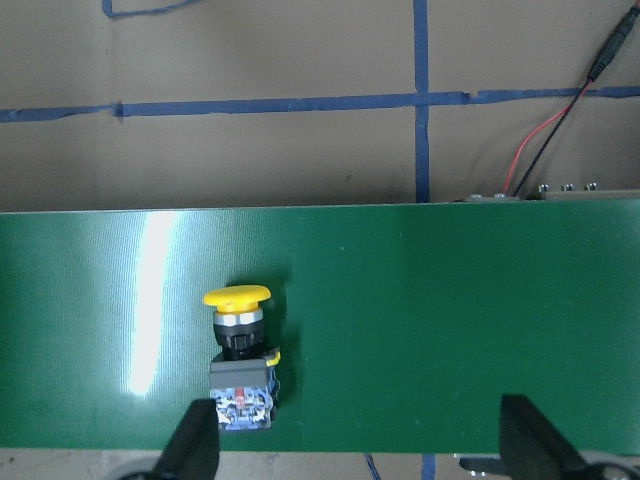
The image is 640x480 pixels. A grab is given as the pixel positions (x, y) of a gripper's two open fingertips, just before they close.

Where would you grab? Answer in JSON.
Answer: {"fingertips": [[203, 358], [296, 344]]}

